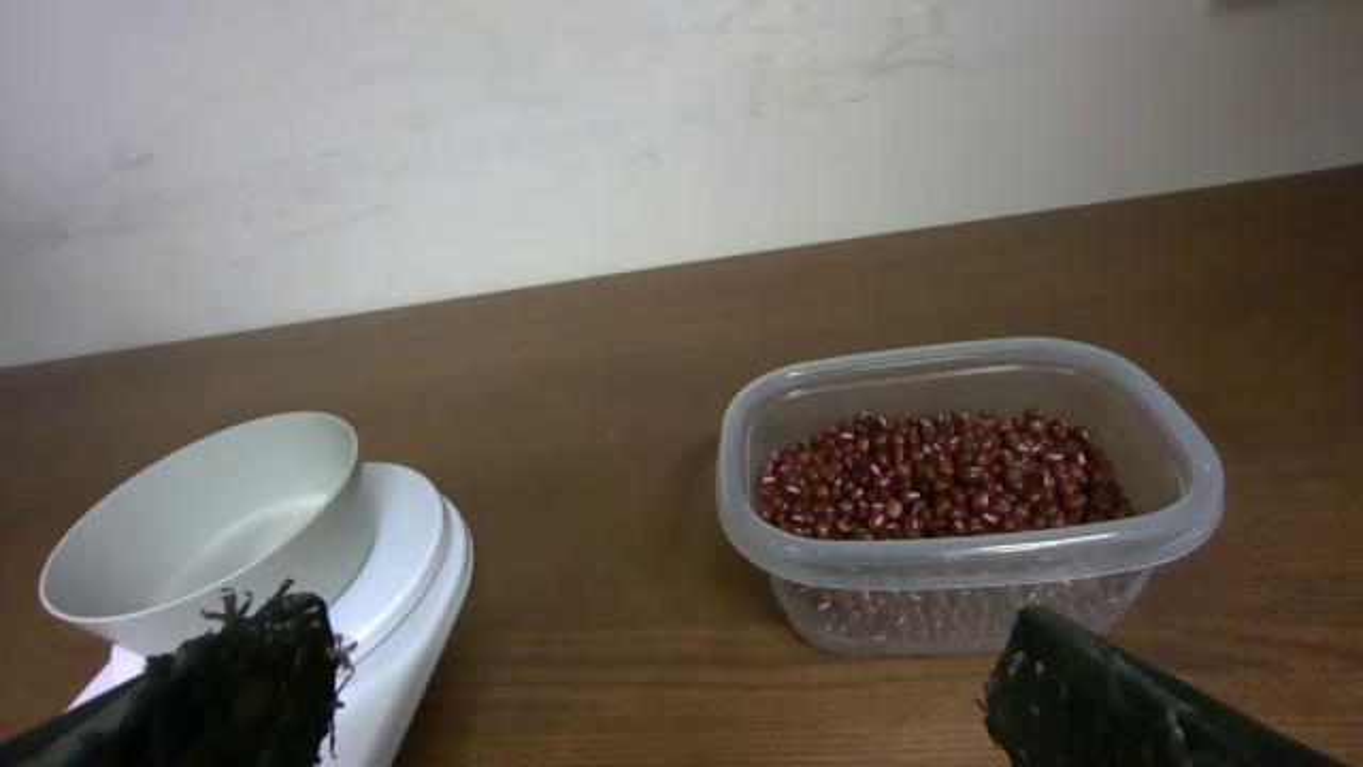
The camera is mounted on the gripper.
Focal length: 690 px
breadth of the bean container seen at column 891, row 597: 15.5 cm
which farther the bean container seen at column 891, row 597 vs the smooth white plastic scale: the smooth white plastic scale
